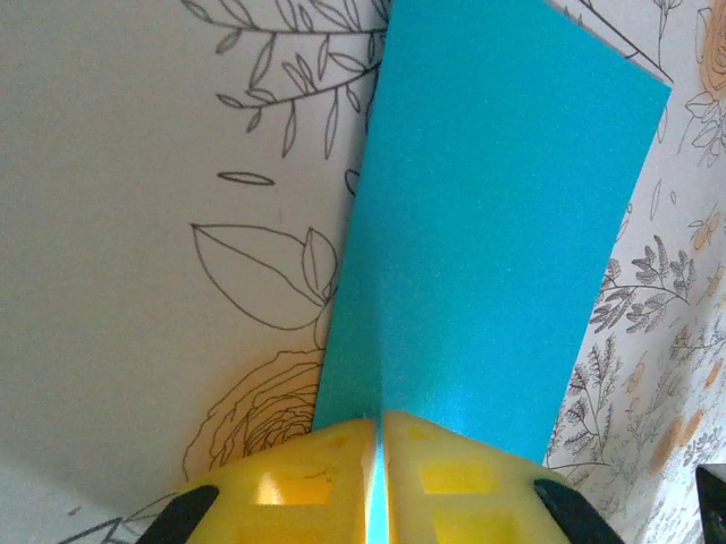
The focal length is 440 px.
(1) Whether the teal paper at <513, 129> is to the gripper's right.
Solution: yes
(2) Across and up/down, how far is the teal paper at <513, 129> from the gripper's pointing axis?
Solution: 27 mm to the right; 59 mm up
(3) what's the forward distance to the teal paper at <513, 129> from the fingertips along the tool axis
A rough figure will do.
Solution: approximately 1 inch
